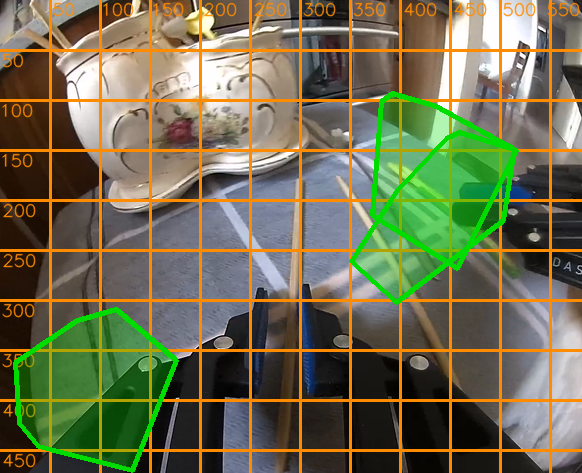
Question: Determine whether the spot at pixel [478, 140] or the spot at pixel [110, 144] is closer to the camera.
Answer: the spot at pixel [110, 144]

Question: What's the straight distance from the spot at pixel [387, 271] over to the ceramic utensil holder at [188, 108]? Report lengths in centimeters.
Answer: 16.1 centimeters

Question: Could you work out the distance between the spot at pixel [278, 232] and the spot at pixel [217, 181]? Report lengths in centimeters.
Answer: 8.4 centimeters

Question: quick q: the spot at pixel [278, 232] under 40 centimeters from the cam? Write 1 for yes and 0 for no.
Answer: 1

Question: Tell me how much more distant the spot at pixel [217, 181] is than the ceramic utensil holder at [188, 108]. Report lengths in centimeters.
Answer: 7.2 centimeters

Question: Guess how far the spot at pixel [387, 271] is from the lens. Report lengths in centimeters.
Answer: 13.8 centimeters

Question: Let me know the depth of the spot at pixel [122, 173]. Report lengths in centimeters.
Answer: 14.4 centimeters

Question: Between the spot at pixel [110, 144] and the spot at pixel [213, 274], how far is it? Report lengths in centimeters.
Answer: 11.0 centimeters

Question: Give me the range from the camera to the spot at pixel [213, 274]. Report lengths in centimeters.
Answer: 14.5 centimeters

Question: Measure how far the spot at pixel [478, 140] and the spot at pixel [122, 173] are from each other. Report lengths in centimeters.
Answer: 194.0 centimeters

